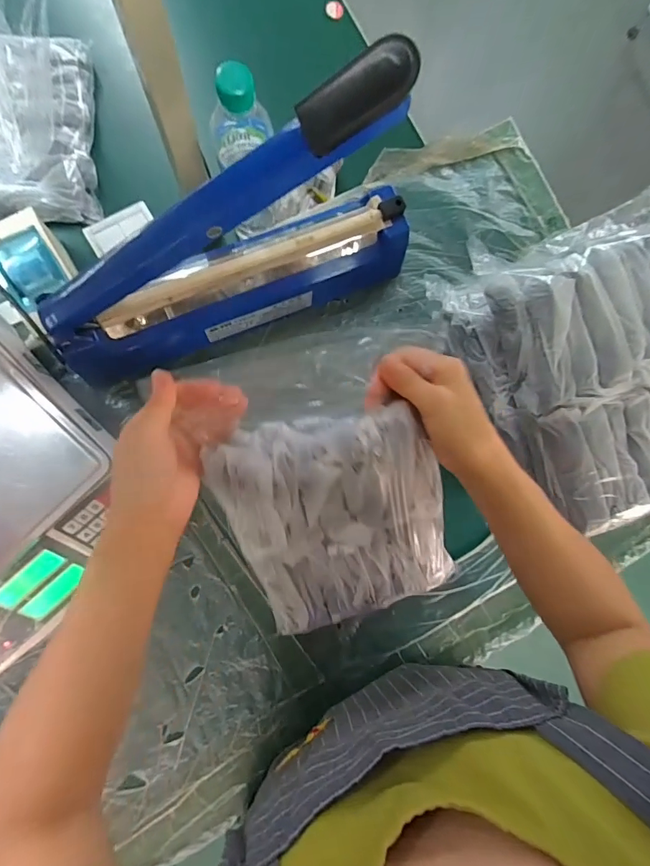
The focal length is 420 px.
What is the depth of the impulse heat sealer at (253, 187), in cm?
38.2
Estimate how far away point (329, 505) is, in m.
0.36
